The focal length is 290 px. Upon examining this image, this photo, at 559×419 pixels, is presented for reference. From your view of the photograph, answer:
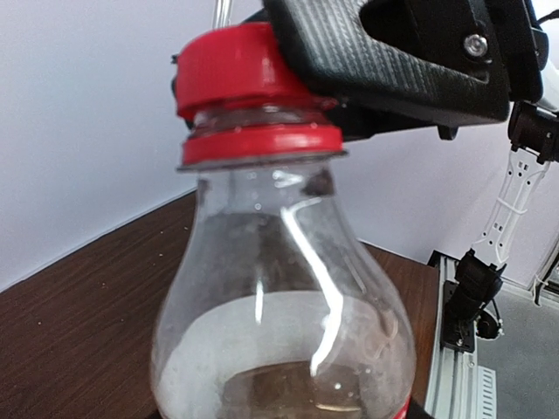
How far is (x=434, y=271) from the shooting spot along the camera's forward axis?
0.631m

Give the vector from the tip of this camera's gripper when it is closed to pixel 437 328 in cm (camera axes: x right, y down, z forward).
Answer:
(27.4, 14.9, 37.2)

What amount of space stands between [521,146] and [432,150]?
0.288 metres

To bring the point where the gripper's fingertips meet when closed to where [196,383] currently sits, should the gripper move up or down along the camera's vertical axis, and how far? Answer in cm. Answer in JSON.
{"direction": "up", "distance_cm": 2.1}

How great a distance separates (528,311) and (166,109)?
1.025 meters

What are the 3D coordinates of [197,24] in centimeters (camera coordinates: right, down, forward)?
(-23.9, -51.6, 64.4)

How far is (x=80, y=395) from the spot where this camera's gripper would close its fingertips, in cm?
36.9

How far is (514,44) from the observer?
0.217 ft

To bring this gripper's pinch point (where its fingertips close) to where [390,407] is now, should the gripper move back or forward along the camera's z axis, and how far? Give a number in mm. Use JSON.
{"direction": "back", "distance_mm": 40}

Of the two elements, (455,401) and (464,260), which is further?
(464,260)

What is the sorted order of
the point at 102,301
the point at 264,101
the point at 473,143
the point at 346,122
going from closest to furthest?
1. the point at 264,101
2. the point at 346,122
3. the point at 102,301
4. the point at 473,143

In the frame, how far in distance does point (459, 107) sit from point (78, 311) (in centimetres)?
54.1

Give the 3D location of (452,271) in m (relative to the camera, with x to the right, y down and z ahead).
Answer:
(0.403, 0.131, 0.634)

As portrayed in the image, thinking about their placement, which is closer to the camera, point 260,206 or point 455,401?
point 260,206

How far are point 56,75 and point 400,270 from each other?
81.6 centimetres

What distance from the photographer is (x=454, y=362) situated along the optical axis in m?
0.395

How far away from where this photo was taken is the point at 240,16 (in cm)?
67.9

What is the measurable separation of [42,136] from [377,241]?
0.811 metres

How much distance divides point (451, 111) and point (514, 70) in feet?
0.167

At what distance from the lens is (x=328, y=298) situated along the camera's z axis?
52mm

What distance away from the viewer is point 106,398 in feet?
0.917

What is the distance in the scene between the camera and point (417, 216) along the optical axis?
0.685 meters

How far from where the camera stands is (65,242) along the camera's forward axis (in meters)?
0.510

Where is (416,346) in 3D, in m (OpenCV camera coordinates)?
(0.216, 0.215, 0.427)

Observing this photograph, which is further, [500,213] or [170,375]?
[500,213]

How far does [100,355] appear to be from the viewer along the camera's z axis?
13.07 inches

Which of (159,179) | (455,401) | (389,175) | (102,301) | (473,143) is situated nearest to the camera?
(455,401)
